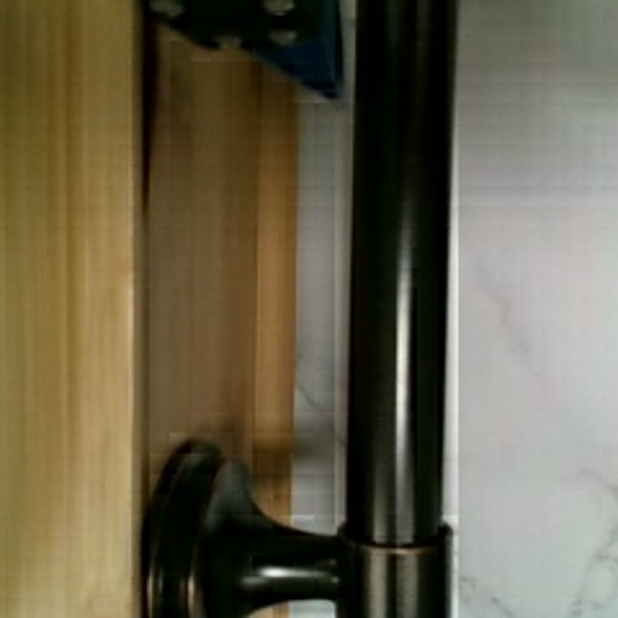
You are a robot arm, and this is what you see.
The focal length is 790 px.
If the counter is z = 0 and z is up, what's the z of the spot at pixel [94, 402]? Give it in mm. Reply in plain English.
It's 131 millimetres up.
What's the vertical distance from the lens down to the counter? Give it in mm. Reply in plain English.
The camera is at 250 millimetres.
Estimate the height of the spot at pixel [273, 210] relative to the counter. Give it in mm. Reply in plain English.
Its height is 18 millimetres.
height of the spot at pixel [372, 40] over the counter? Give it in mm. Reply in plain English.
Its height is 88 millimetres.
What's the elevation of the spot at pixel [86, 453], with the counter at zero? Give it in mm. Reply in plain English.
Its height is 131 millimetres.
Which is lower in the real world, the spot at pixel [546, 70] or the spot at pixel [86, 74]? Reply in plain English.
The spot at pixel [546, 70] is lower.
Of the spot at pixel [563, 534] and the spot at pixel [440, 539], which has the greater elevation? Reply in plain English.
It's the spot at pixel [440, 539].
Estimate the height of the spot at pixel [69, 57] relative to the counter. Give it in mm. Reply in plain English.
Its height is 131 millimetres.
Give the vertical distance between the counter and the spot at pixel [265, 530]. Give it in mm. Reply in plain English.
Its height is 89 millimetres.
